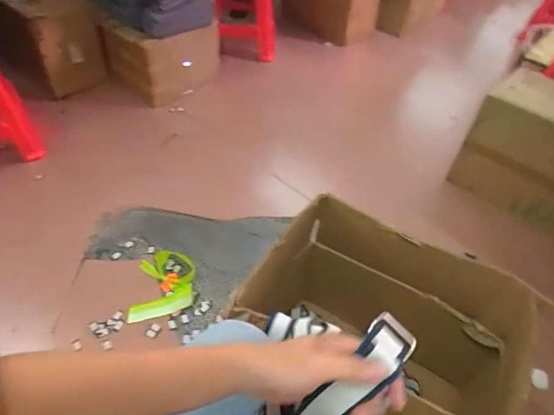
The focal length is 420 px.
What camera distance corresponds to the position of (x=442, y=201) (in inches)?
69.73

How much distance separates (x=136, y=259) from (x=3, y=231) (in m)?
0.708

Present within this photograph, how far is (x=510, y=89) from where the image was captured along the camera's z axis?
1.491 metres

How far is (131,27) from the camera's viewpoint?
1.914m

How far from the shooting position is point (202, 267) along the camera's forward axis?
144.2 centimetres

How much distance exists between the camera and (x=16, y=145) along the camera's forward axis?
1582 mm

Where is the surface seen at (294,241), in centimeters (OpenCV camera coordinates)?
(4.0, 7.8, 96.8)

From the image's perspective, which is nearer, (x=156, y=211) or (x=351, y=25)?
(x=156, y=211)

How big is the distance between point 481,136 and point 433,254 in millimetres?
910

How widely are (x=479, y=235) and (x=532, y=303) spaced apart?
0.776 metres

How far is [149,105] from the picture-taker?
1966mm

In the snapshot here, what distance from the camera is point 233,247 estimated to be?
1.472m

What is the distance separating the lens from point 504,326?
0.902 meters

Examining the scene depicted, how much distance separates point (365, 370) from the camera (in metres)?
0.373

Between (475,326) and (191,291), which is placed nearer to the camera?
(475,326)

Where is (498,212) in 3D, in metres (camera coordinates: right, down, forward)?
(0.856, 0.020, 1.617)

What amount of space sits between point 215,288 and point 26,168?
97.7cm

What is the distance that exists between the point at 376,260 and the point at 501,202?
95.1 centimetres

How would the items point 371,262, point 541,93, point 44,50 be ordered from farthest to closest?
point 44,50 → point 541,93 → point 371,262

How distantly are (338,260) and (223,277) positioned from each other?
1.460 feet

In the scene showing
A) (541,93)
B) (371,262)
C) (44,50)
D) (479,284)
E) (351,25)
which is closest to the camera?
(479,284)

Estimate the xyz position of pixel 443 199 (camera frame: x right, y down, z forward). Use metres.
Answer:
(0.704, -0.035, 1.769)

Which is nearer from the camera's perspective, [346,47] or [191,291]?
[191,291]
